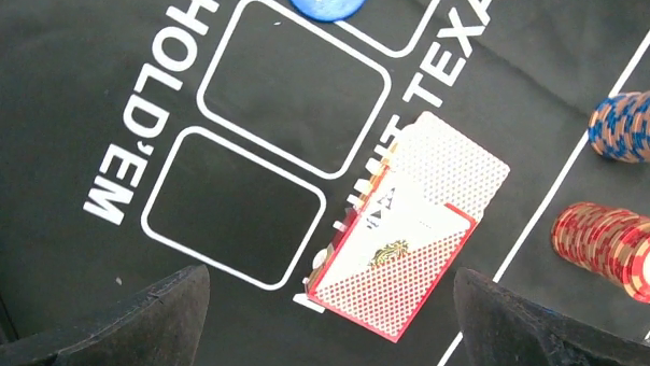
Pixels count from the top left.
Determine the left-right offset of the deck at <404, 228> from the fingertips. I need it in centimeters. 4.1 cm right
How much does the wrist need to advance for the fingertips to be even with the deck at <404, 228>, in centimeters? ~7.3 cm
